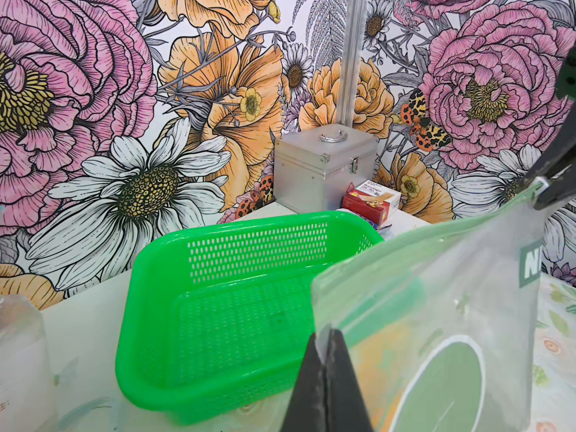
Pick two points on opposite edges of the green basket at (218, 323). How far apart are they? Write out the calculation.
Real size ≈ 24.4 cm
Edges: (237, 222), (262, 398)
Size in the image = sqrt((262 - 237)^2 + (398 - 222)^2) = 178 px
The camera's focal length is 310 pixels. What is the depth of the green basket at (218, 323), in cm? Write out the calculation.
Distance = focal length * real size / size in the image = 310 * 24.4 / 178 = 42.5 cm
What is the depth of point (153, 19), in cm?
46.7
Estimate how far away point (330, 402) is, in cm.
6.8
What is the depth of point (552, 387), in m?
0.44
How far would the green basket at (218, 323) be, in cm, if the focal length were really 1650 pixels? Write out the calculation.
Distance = focal length * real size / size in the image = 1650 * 24.4 / 178 = 226.2 cm
